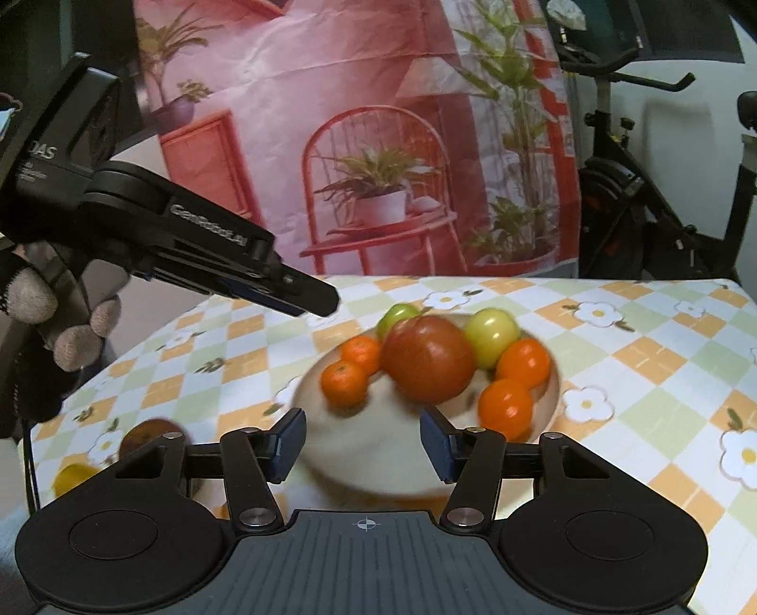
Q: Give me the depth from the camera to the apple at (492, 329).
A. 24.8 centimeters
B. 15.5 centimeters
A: A. 24.8 centimeters
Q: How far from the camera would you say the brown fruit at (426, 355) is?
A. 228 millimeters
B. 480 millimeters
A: A. 228 millimeters
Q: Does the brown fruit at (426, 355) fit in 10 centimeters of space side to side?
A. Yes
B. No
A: A. Yes
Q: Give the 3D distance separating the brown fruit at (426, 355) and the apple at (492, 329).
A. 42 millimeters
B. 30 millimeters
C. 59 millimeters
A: C. 59 millimeters
